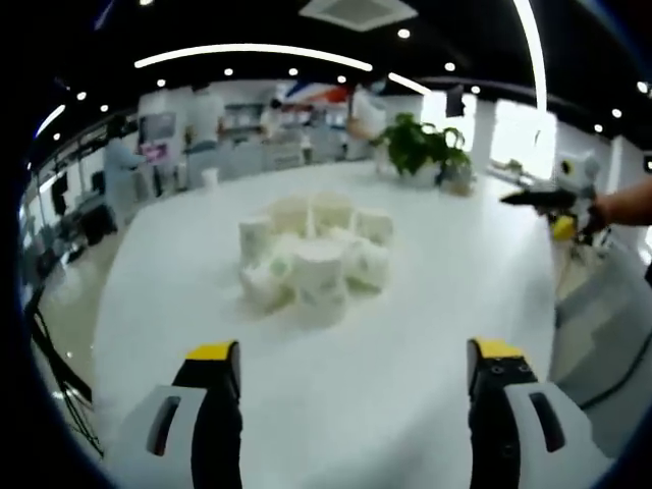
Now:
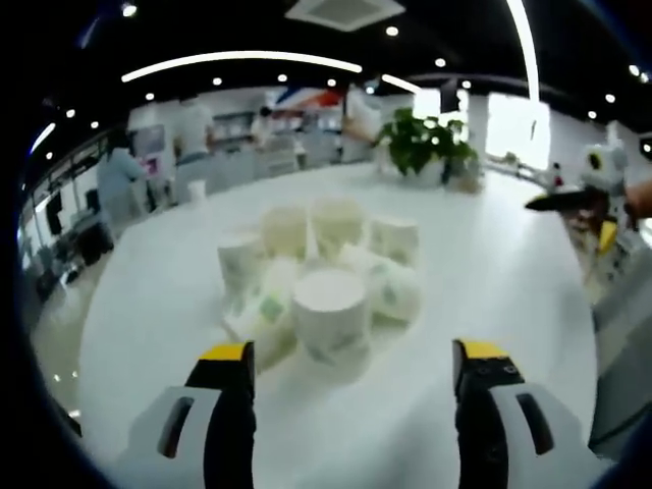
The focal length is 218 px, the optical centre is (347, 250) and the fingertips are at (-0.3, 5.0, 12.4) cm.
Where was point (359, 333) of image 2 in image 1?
[335, 283]
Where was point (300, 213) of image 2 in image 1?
[302, 203]
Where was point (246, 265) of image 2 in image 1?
[260, 237]
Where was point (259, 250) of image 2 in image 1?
[270, 227]
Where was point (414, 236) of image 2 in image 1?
[389, 225]
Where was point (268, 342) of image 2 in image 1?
[275, 290]
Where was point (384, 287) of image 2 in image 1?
[359, 258]
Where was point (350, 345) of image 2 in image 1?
[330, 292]
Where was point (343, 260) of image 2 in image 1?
[332, 236]
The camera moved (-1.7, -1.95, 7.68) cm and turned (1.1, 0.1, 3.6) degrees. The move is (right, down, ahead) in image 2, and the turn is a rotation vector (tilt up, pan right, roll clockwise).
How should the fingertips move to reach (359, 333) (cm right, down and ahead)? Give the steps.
Same point in image 1: (335, 283)
Lens distortion: too large to triangulate
Depth: about 14.2 cm
Right of the camera: about 0.8 cm
Down from the camera: about 5.7 cm
Offset = (right, down, depth) - fingertips = (0.8, 5.7, 14.2) - (-0.3, 5.0, 12.4) = (1.1, 0.7, 1.8) cm
If I closed now, would that point be between the fingertips? no
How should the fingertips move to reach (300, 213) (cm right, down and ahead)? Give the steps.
Same point in image 1: (302, 203)
Lens distortion: small
Without the rotation = (302, 203) rotated by (-1.1, -0.1, -3.6) degrees = (299, 210)
Disparity in y = 210 - 213 = -3 px, too small to triangulate
Depth: about 27.4 cm
Right of the camera: about -6.2 cm
Down from the camera: about -4.8 cm
Offset = (right, down, depth) - fingertips = (-6.2, -4.8, 27.4) - (-0.3, 5.0, 12.4) = (-5.9, -9.8, 15.0) cm
If I closed now, would that point be between the fingertips? no
